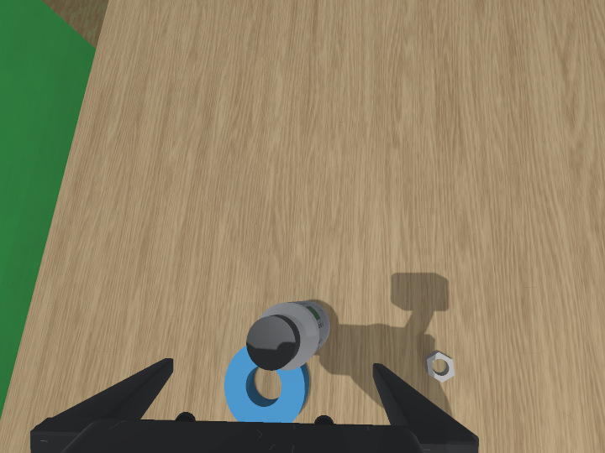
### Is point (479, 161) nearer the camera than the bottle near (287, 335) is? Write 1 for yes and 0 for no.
0

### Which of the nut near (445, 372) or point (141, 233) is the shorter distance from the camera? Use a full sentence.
The nut near (445, 372) and point (141, 233) differ in depth, and the closer of them is the nut near (445, 372).

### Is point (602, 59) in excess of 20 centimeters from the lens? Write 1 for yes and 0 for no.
1

